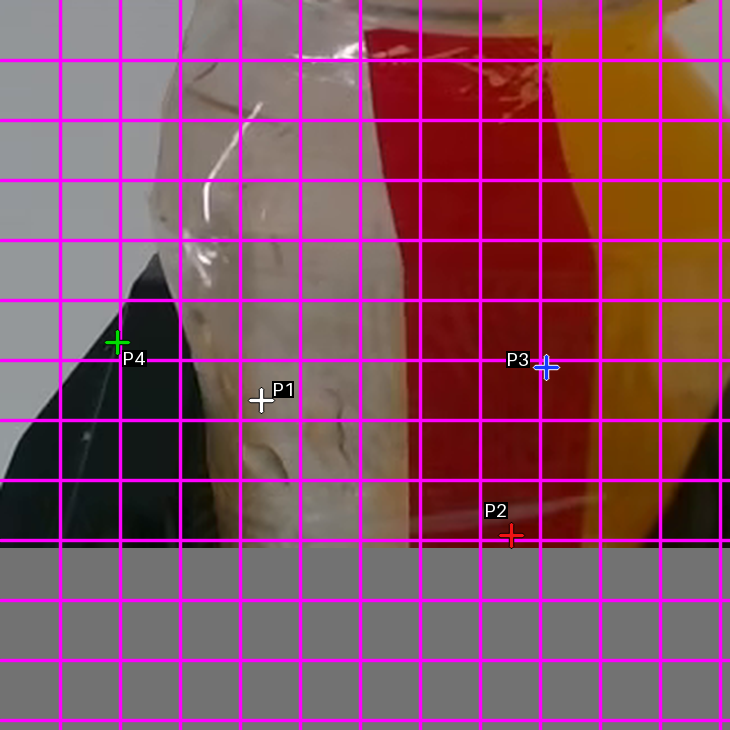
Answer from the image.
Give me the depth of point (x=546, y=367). Roughly 6.2 cm.
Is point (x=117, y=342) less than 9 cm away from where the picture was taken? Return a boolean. True
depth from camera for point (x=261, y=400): It's roughly 6.2 cm from the lens.
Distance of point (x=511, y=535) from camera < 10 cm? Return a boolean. True
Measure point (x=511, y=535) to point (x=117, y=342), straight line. Straight line: 3.4 cm.
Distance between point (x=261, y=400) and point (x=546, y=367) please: roughly 2.0 cm
